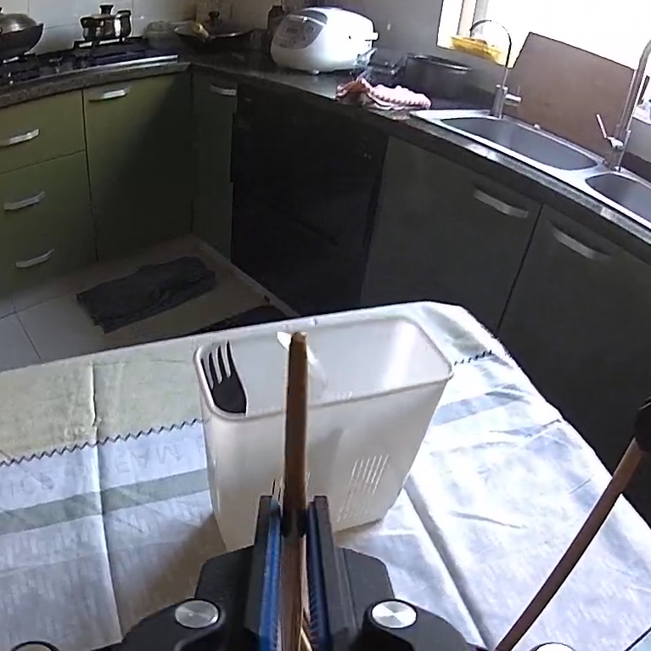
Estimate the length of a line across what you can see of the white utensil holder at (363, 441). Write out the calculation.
Actual size ≈ 13.8 cm
Edge pixels: (205, 443), (436, 408)
Apparent size = √((436 − 205)² + (443 − 408)²) = 234 px
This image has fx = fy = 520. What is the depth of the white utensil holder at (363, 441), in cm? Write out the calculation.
Depth = focal length × actual size ÷ apparent size = 520 × 13.8 ÷ 234 = 30.7 cm
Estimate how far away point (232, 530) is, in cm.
34.2
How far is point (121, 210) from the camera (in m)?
1.742
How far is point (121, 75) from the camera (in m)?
1.403
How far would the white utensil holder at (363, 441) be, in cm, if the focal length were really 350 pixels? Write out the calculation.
Depth = focal length × actual size ÷ apparent size = 350 × 13.8 ÷ 234 = 20.6 cm
